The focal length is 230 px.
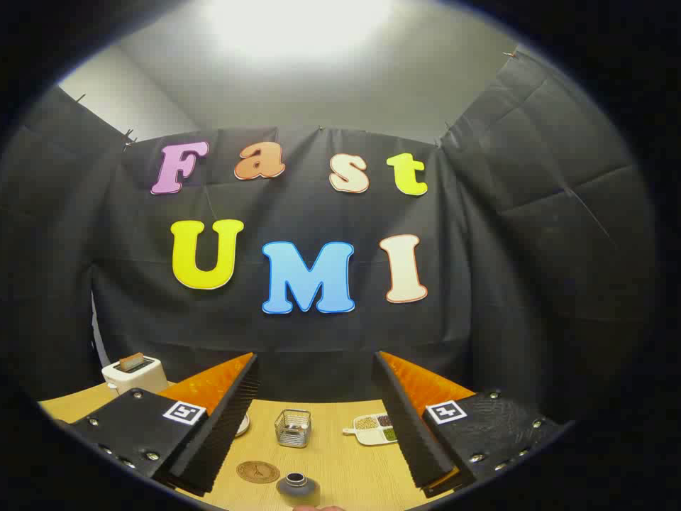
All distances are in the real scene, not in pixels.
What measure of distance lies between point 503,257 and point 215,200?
1.125 metres

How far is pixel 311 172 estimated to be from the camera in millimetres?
914

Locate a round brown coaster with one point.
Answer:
(257, 472)

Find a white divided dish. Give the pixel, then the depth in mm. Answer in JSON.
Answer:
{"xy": [374, 429], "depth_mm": 445}

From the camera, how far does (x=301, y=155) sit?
93.0cm

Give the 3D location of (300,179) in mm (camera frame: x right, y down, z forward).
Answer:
(-159, -361, 899)

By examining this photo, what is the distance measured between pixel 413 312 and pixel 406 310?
34 millimetres

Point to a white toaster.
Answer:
(133, 374)

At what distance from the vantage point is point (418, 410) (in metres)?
0.078

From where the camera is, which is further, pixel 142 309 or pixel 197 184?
pixel 197 184

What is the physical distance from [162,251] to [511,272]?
4.316ft

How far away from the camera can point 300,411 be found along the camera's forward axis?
452 mm

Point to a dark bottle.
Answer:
(296, 486)

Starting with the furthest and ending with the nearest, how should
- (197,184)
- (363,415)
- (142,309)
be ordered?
(197,184)
(142,309)
(363,415)

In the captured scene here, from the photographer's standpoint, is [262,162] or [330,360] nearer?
[330,360]

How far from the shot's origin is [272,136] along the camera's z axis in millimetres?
934

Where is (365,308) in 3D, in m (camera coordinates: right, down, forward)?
(0.092, 0.215, 0.809)

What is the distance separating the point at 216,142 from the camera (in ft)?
2.919

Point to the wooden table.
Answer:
(342, 461)

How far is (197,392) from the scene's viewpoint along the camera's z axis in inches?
3.19

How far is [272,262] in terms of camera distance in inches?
31.43

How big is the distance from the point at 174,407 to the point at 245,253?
0.795 meters

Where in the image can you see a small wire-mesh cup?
[293, 428]
